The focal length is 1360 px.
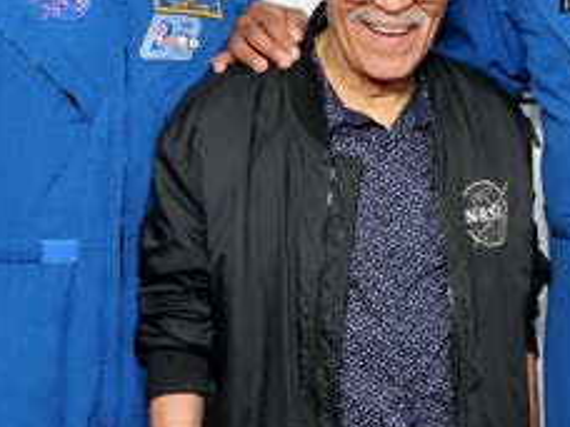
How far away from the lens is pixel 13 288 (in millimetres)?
1862

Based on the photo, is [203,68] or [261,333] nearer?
[261,333]

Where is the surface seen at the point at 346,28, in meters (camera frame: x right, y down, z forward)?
(0.08, -0.23, 1.67)

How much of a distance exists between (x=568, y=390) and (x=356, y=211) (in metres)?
0.49

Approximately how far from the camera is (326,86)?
1.72 meters

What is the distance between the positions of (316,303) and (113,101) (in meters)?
0.45

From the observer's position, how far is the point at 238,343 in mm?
1637

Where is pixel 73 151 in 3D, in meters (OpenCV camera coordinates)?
(-0.28, -0.08, 1.86)

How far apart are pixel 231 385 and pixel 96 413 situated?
31cm

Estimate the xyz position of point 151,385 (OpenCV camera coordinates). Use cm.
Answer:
(-16, 21, 167)

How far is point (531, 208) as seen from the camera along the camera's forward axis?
66.6 inches

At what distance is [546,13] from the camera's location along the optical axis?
191cm

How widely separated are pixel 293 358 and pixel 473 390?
22 centimetres

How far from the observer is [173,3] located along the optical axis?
194 centimetres

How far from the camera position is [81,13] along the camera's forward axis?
187 centimetres

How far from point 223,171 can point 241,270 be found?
4.8 inches

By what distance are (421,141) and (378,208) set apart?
0.11 meters

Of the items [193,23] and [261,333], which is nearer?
[261,333]

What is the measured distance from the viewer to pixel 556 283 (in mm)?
1934

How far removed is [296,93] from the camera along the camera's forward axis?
170 cm
